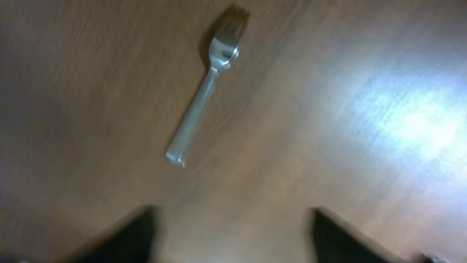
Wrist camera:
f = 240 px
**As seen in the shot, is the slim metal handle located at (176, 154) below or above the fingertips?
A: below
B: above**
B

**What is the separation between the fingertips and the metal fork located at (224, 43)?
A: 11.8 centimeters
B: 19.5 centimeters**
B

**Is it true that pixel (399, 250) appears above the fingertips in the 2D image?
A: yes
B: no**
B

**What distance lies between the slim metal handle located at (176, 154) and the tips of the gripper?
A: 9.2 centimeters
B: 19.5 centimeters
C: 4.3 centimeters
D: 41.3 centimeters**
B

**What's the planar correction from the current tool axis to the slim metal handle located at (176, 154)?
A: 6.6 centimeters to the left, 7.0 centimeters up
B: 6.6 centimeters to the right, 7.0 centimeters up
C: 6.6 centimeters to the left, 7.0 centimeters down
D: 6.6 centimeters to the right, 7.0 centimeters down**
C

